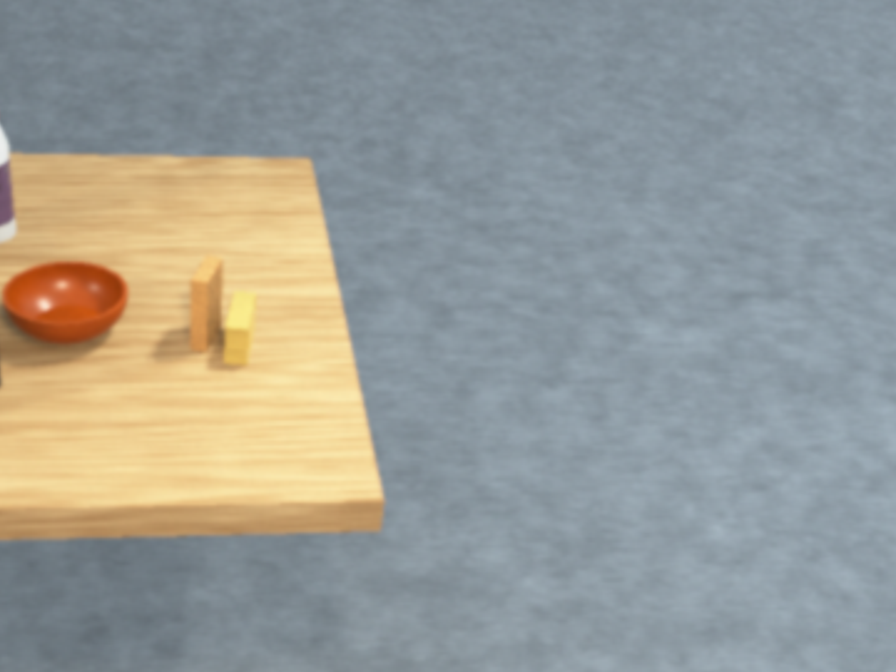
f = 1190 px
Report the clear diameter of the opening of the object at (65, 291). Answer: About 87 millimeters.
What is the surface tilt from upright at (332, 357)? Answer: About 90°.
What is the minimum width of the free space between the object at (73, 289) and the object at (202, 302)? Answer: About 52 millimeters.
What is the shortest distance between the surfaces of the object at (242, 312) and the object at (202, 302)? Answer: About 9 millimeters.
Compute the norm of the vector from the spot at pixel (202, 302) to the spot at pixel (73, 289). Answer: About 128 millimeters.
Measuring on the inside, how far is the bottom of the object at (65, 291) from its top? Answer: About 28 millimeters.
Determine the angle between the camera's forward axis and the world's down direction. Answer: About 58°.
